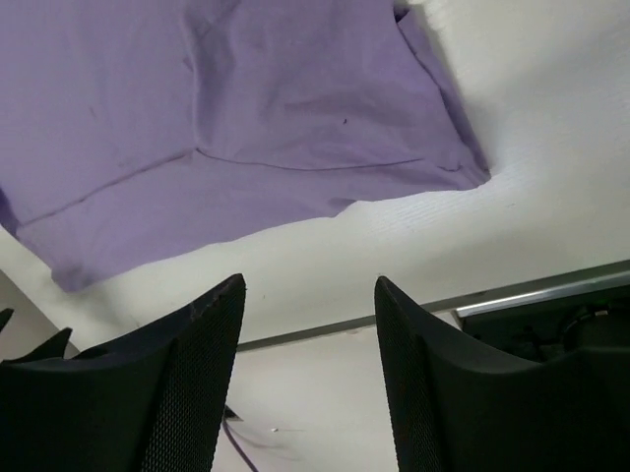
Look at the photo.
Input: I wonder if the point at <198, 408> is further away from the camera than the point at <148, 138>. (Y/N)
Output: N
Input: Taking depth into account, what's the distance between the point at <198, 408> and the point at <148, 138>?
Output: About 12.9 inches
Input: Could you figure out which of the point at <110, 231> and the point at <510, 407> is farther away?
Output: The point at <110, 231>
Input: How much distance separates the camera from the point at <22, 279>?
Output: About 26.5 inches
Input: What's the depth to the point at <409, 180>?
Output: About 10.9 inches
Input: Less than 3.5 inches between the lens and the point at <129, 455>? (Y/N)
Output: Y
